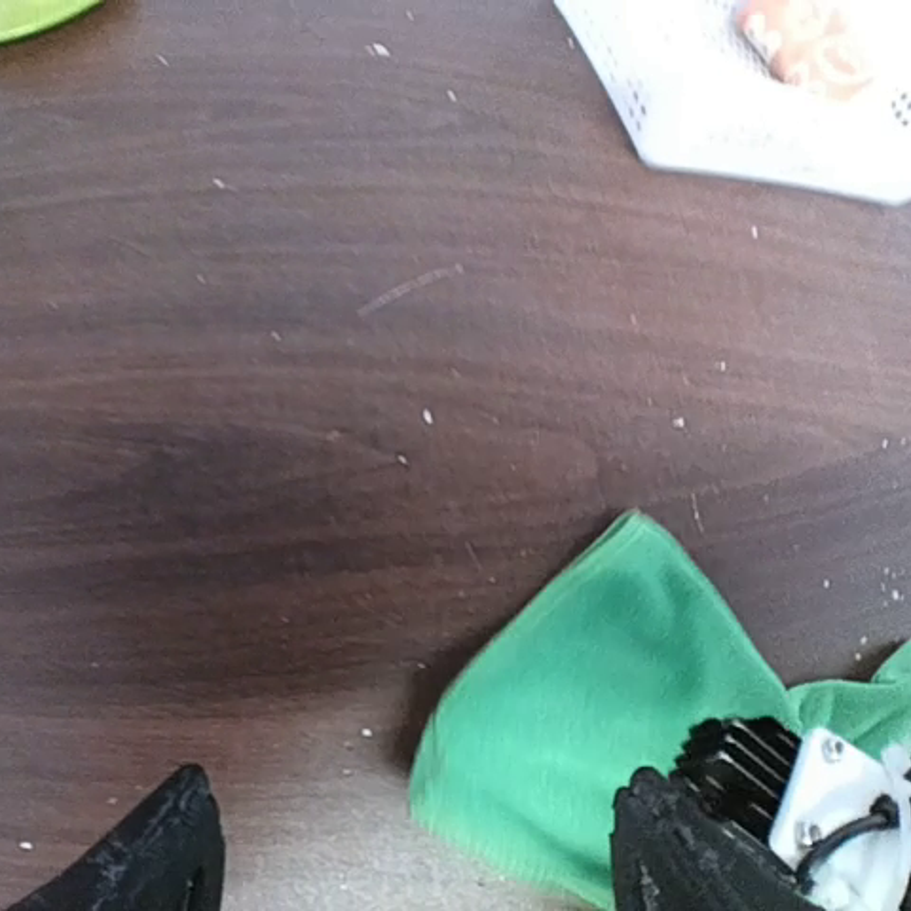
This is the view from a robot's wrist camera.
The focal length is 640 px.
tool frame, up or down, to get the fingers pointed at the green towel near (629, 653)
It's down in the gripper's frame.
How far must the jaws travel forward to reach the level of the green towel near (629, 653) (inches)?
5.1 inches in the pointing direction.
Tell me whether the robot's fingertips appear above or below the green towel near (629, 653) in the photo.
The robot's fingertips appear below the green towel near (629, 653) in the photo.
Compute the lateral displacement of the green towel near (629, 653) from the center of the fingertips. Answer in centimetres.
For the green towel near (629, 653): 8.6 centimetres right.
